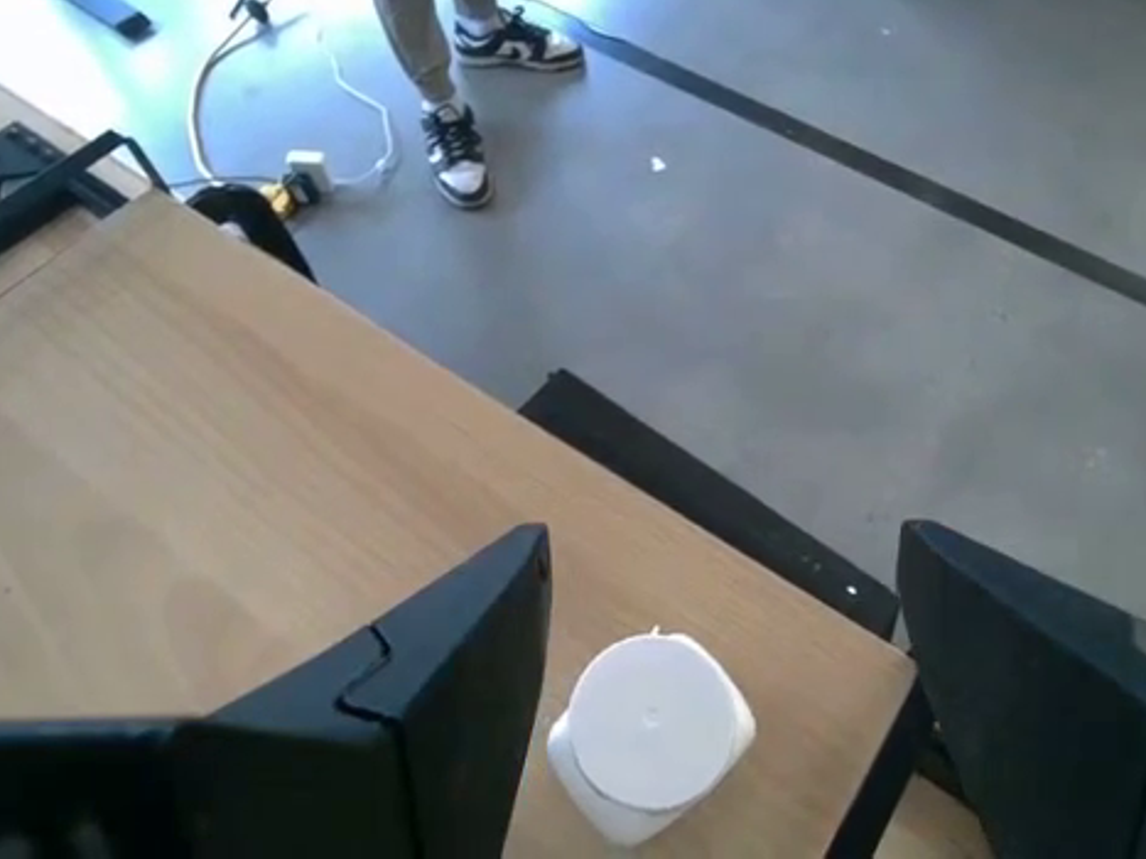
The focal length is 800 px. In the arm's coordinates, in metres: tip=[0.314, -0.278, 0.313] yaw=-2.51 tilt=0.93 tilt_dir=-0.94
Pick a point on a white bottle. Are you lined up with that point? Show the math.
White bottle: pixel (653, 732)
Spot straight below the gripper: (710, 704)
Error right in the picture ~ -0.013 m
Error up in the picture ~ -0.006 m
Picture right, in the arm's axes = (cos(yaw), sin(yaw)) = (cos(-2.51), sin(-2.51)) = (-0.807, -0.590)
Picture up, in the arm's axes = (-sin(yaw), cos(yaw)) = (0.590, -0.807)
Move = error right * picture right + error up * picture up = -0.013 * (-0.807, -0.590) + (-0.006) * (0.590, -0.807) = (0.007, 0.013) m
Target = tip + move = (0.314, -0.278) + (0.007, 0.013) = (0.321, -0.265) m
Length of the move = sqrt(0.007**2 + 0.013**2) = 0.015 m
Lined up (within 0.02 m)? 0.015 < 0.02, so yes
